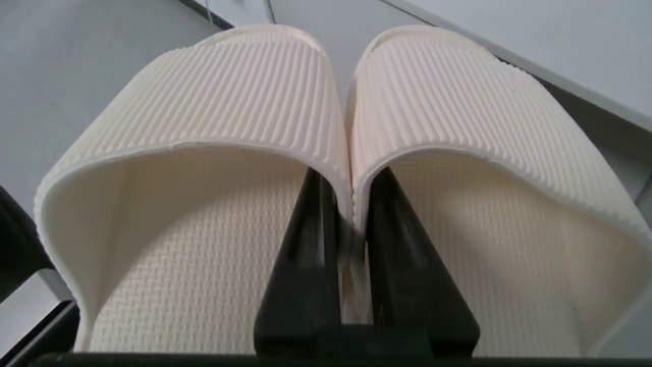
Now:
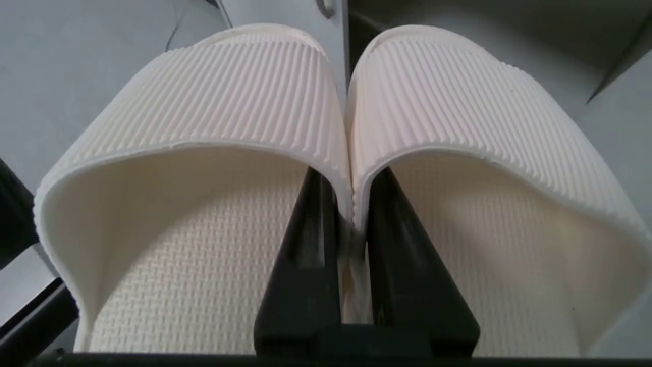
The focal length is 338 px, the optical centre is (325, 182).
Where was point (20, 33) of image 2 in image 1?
[67, 69]
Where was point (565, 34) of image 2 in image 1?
[618, 132]
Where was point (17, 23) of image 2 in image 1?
[64, 60]
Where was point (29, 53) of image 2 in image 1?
[75, 88]
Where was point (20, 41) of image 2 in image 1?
[67, 77]
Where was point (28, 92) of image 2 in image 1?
[74, 126]
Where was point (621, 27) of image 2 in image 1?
out of view
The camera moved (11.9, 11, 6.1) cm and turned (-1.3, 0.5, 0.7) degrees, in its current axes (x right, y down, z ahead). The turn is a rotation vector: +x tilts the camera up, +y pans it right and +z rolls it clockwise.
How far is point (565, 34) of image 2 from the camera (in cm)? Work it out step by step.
Same point in image 1: (618, 132)
Lens distortion: small
Corrected for the turn = (618, 132) rotated by (1.3, -0.5, -0.7) degrees = (613, 121)
Disparity in y = 121 - 34 = 87 px
Pixels from centre = 121 - 182 = -61 px
Depth = (focal length × move down - pixels from centre × move ahead) / disparity = (338 × 11 - (-61) × 6.1) / 87 = (3718 - (-372.1)) / 87 = 4090.1 / 87 = 47.0 cm
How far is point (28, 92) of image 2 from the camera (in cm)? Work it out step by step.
Same point in image 1: (74, 126)
Lens distortion: small
Corrected for the turn = (74, 126) rotated by (1.3, -0.5, -0.7) degrees = (68, 121)
Disparity in x = 68 - 28 = 40 px
Pixels from centre = 68 - 325 = -257 px
Depth = (focal length × move right - pixels from centre × move ahead) / disparity = (338 × 11.9 - (-257) × 6.1) / 40 = (4022.2 - (-1567.7)) / 40 = 5589.9 / 40 = 139.7 cm
